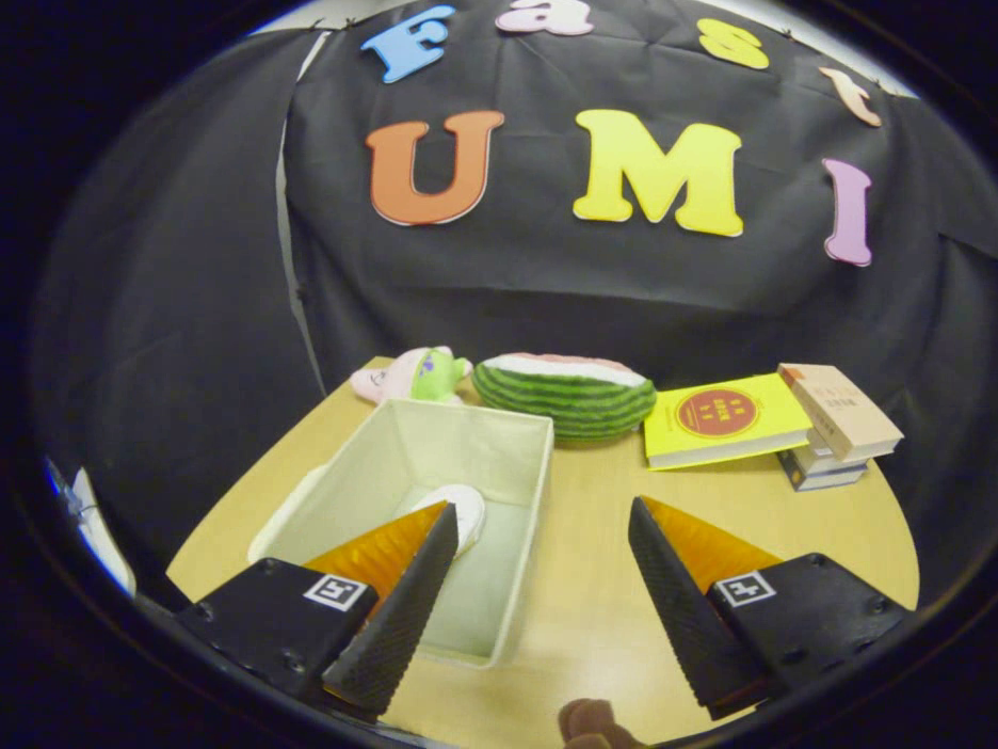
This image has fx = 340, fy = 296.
**Question:** In terms of the image's left and right, which way does the yellow book located at (723,418) go to reach the green striped watermelon plush located at (566,397)?
**Answer:** left

**Question:** Pick the yellow book located at (723,418) as your reference: is the white shoe located at (465,506) to the left or to the right in the frame?
**Answer:** left

